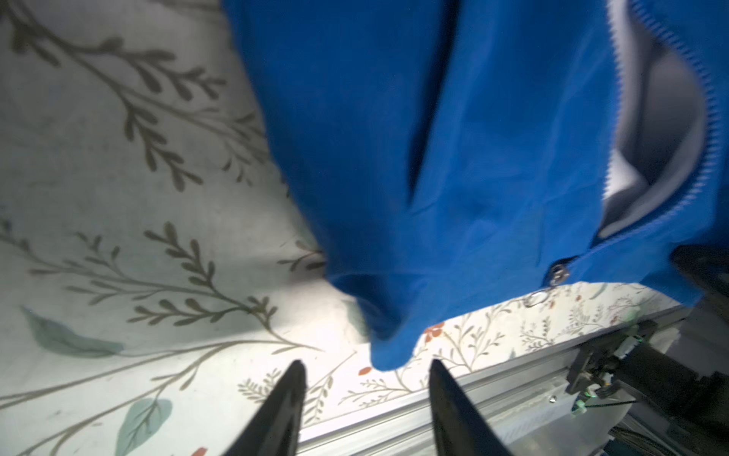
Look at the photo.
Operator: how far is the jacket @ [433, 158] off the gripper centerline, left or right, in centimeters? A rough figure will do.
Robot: right by 2
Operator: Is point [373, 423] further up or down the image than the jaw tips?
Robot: down
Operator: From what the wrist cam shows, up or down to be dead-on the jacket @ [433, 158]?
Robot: up
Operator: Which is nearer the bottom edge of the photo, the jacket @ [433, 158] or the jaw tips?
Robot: the jaw tips
